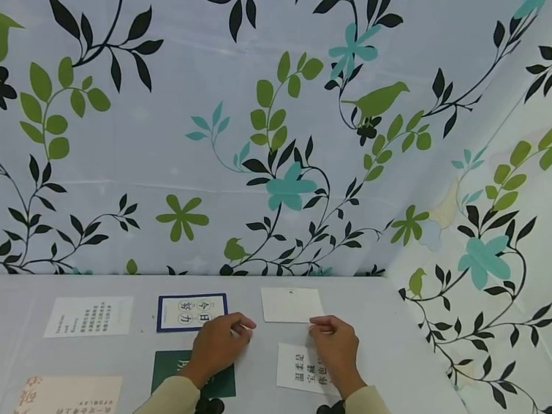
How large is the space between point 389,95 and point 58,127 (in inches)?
21.11

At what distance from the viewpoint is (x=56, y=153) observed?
555 mm

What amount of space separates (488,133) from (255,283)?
598mm

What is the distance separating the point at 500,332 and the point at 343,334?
279 mm

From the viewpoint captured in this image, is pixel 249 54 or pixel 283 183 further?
pixel 283 183

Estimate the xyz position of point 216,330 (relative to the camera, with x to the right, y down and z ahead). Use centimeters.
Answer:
(-10.6, 24.4, 62.8)

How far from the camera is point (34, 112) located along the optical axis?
0.502 meters

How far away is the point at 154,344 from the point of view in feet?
2.152

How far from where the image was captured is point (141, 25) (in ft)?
1.506

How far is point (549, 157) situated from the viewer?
0.571 m

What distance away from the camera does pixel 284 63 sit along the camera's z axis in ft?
1.738

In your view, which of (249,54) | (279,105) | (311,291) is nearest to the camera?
(249,54)

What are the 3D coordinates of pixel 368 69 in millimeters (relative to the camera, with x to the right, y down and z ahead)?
(148, -244, 562)

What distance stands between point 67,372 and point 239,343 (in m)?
0.288

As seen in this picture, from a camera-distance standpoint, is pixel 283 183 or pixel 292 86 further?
pixel 283 183

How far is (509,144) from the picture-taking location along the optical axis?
2.087ft

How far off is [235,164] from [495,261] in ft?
1.691

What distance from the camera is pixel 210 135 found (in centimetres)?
58.7

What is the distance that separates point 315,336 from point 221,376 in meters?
0.192

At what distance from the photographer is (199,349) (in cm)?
59.3

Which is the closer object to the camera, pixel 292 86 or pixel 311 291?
pixel 292 86

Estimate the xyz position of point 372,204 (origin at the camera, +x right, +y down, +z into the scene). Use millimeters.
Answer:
(215, -5, 787)

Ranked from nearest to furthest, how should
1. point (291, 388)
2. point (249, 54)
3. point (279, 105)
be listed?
point (249, 54)
point (279, 105)
point (291, 388)
